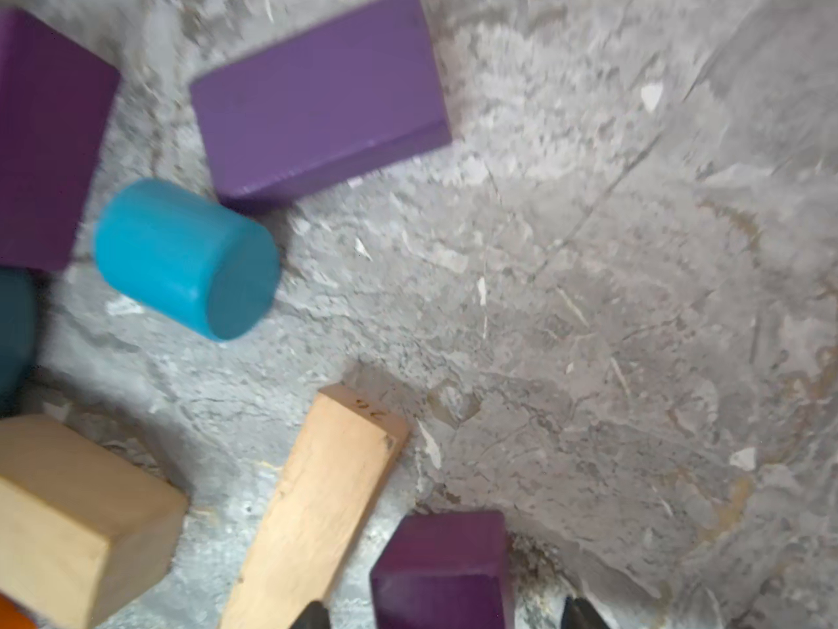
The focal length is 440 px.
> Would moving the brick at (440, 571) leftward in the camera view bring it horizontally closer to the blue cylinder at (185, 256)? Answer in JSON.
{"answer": "yes"}
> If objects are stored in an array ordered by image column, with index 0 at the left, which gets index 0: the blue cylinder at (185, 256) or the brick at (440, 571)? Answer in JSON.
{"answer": "the blue cylinder"}
